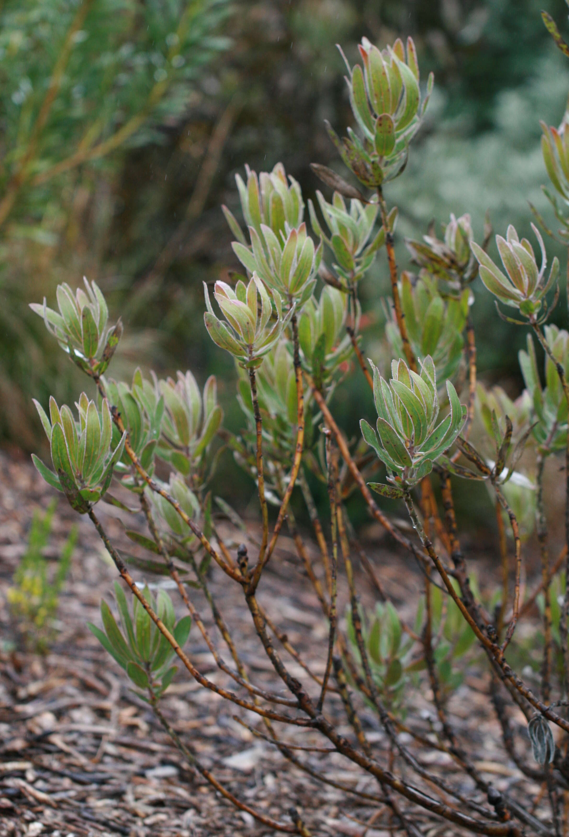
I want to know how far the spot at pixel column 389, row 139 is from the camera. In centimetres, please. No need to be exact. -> 67
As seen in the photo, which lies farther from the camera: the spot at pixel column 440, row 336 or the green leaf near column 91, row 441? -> spot at pixel column 440, row 336
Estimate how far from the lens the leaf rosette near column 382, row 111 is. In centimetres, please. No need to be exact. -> 68
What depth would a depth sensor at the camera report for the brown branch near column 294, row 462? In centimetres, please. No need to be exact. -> 65
